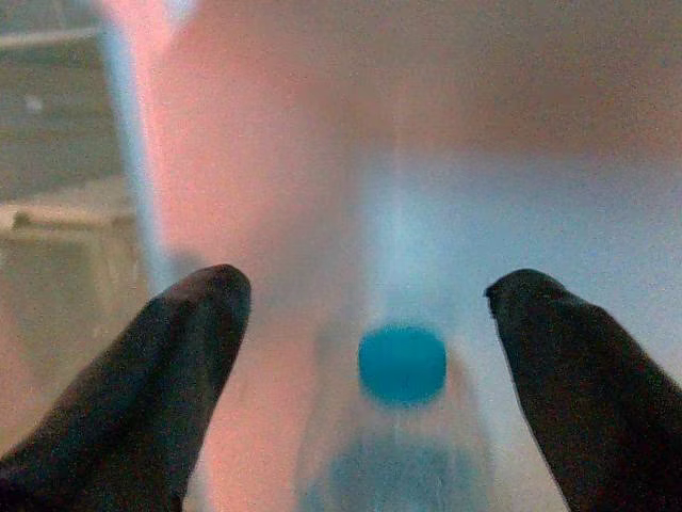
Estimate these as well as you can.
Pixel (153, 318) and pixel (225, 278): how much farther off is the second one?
2 centimeters.

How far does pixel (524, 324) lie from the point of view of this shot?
9 centimeters.

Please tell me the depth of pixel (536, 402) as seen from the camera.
8 centimeters.

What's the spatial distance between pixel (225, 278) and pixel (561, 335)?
7 centimeters.

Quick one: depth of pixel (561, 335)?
7 centimeters.

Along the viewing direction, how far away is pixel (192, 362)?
7 centimeters.

